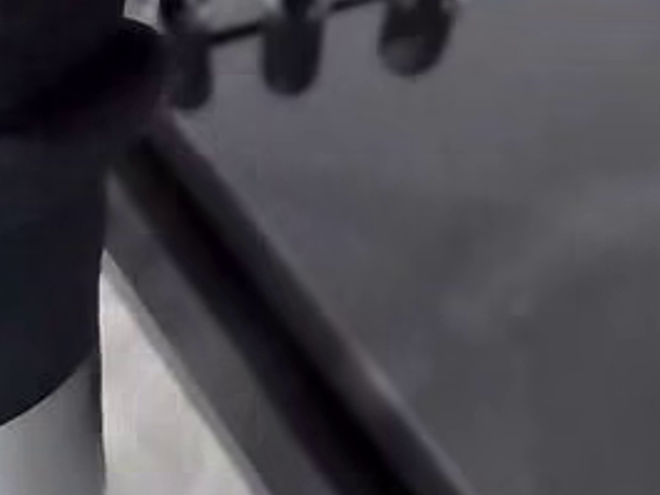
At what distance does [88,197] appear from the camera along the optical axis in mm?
64

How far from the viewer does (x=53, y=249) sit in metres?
0.06

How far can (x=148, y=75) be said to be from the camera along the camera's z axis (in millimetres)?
64

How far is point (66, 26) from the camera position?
5.4cm

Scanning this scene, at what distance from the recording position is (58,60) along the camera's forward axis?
0.06 metres

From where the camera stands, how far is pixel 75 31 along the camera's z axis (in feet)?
0.18
